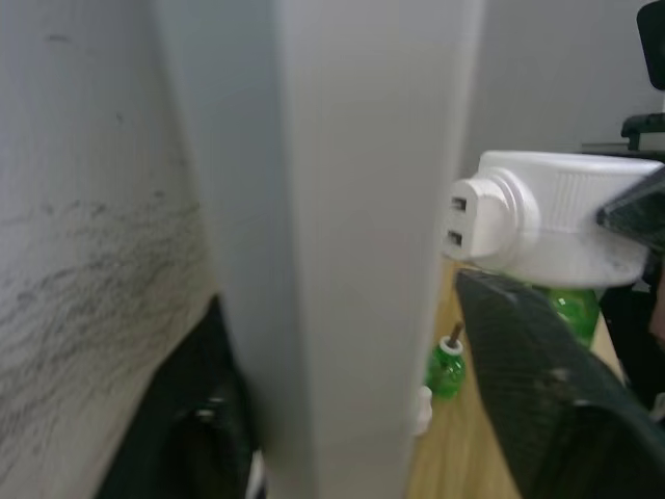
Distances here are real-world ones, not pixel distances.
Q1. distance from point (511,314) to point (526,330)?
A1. approximately 5 millimetres

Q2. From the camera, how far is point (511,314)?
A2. approximately 70 millimetres

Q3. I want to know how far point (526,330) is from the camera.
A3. approximately 66 millimetres

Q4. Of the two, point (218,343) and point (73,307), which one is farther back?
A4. point (73,307)

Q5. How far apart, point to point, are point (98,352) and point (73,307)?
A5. approximately 17 millimetres

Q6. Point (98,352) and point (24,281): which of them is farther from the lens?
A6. point (98,352)

